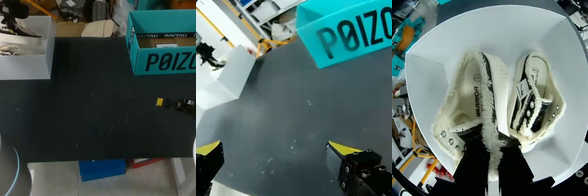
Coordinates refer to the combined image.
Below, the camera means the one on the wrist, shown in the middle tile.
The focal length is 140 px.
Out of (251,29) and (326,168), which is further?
(251,29)

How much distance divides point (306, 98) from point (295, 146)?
0.460 ft

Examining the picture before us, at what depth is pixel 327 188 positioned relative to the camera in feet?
0.742

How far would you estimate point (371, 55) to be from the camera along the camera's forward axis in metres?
0.360

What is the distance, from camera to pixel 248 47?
2.339m

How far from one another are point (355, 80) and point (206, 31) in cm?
220.2

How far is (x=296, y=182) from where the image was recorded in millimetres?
266

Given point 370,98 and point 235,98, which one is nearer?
point 370,98

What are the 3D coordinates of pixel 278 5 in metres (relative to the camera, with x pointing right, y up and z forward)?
(-0.203, 1.474, 1.881)

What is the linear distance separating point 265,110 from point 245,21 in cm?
205.2

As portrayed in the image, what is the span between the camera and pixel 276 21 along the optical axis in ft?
7.942

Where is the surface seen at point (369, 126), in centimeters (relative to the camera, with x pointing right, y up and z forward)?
(16.0, -6.0, 26.1)

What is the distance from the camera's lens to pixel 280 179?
0.286 meters

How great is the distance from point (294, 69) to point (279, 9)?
6.736 ft

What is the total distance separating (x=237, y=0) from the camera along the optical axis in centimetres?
173.7

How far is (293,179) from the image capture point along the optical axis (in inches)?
10.77

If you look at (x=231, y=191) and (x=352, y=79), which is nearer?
(x=352, y=79)
